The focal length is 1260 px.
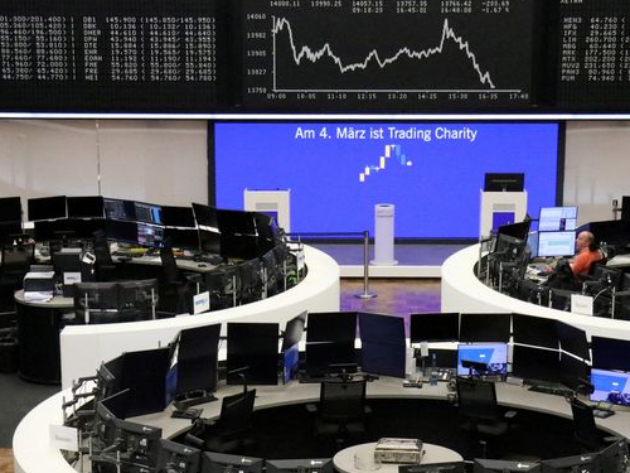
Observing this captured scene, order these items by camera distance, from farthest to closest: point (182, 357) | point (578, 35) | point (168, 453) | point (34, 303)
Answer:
point (578, 35)
point (34, 303)
point (182, 357)
point (168, 453)

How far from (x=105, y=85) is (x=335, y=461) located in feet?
25.1

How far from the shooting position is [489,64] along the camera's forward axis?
48.2 feet

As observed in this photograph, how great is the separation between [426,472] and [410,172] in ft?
31.9

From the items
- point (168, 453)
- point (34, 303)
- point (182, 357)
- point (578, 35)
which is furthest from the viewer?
point (578, 35)

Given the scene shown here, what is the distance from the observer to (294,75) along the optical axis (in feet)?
48.4

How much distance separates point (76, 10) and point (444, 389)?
7.30 m

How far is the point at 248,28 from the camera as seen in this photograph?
14.6 metres

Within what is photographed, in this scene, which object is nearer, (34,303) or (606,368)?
(606,368)

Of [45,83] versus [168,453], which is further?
[45,83]

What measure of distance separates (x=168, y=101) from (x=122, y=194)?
6.94 feet

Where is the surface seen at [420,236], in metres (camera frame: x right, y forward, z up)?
(1.41, 16.76, 0.00)

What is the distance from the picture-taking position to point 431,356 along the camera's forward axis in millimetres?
9749

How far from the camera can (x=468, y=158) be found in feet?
53.9

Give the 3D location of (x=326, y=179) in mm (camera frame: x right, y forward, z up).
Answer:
(158, 16510, 745)

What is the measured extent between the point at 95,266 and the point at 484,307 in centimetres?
441

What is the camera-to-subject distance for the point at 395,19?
14613 mm

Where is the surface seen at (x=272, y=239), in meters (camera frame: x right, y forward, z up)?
(-0.43, 12.70, -0.03)

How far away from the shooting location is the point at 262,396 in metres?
9.26

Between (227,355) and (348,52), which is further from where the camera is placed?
(348,52)

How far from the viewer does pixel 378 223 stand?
15.7 m

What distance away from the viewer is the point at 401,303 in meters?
14.7

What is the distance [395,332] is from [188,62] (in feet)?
20.4
